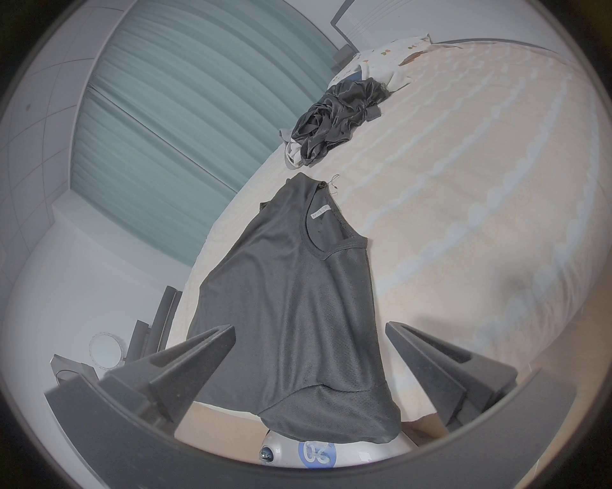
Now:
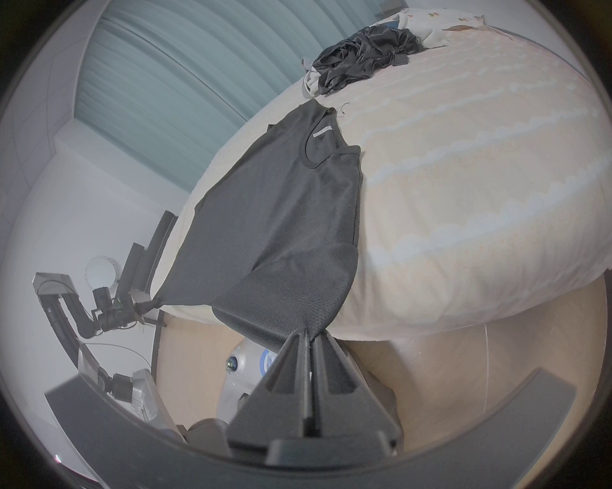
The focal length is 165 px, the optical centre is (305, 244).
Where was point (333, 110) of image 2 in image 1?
[324, 184]
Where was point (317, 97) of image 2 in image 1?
[302, 169]
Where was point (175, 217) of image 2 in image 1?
[178, 292]
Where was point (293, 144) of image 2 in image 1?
[291, 228]
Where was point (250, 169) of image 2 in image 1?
[250, 255]
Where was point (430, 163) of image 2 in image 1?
[453, 247]
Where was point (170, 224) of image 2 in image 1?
[173, 299]
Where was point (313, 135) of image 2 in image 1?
[310, 215]
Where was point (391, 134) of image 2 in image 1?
[399, 212]
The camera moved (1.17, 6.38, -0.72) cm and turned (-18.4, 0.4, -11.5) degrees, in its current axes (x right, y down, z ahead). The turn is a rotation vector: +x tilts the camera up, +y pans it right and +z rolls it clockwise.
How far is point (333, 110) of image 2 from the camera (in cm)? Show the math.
Same point in image 1: (324, 184)
Lens distortion: too large to triangulate
Depth ~ 26.0 cm
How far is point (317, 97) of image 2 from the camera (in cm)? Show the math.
Same point in image 1: (302, 169)
Lens distortion: too large to triangulate
Depth ~ 37.2 cm
